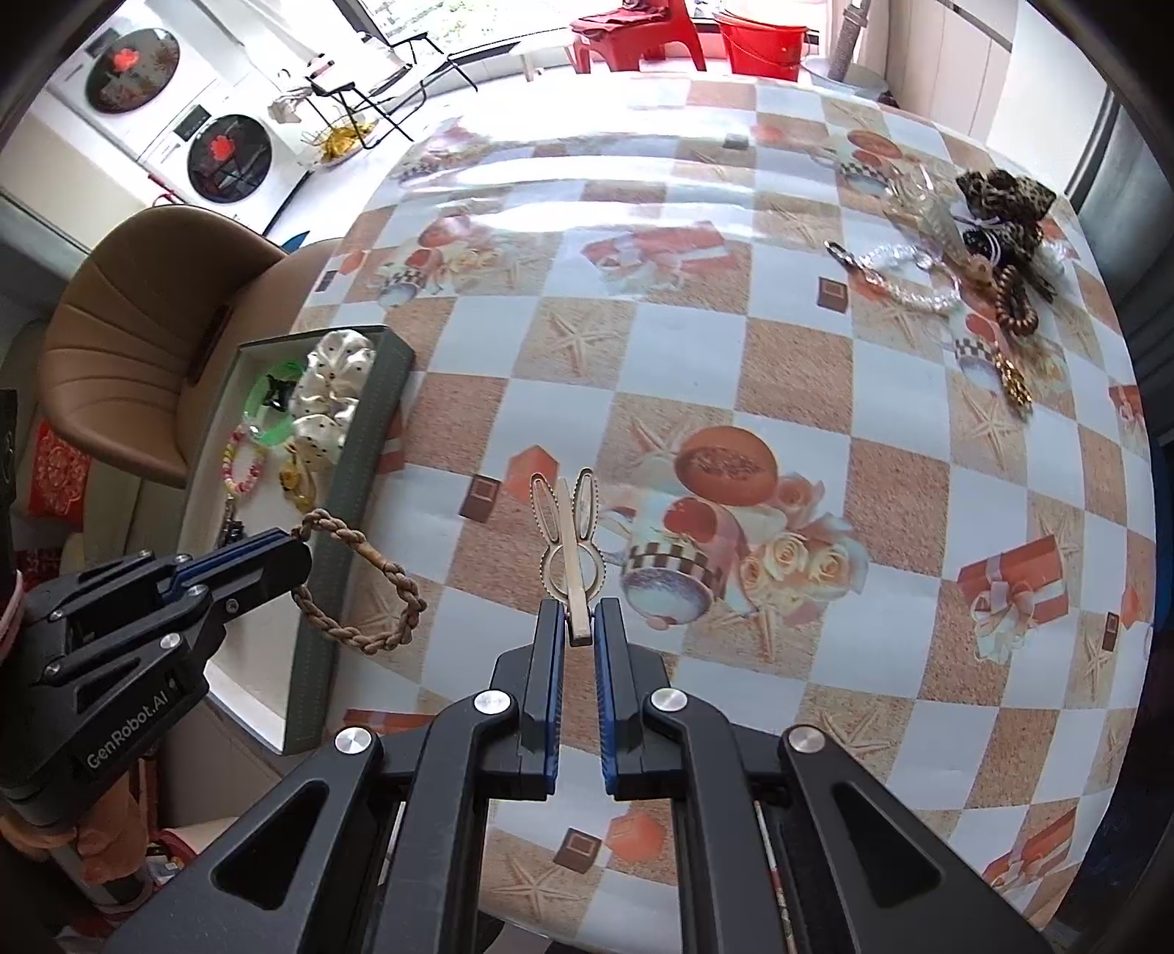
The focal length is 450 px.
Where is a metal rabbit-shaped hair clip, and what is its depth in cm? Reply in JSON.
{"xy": [564, 518], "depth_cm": 13.2}
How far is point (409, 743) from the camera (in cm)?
7.0
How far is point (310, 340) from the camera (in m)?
0.295
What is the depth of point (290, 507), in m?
0.286
